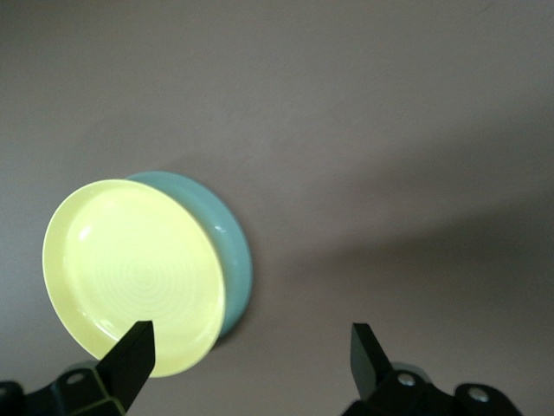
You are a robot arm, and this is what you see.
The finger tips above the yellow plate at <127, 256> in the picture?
No.
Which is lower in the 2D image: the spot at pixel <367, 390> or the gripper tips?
In the 2D image, the spot at pixel <367, 390> appears lower than the gripper tips.
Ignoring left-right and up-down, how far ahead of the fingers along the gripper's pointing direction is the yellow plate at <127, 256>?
13.9 centimeters more.
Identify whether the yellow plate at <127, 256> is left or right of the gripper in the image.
The answer is left.
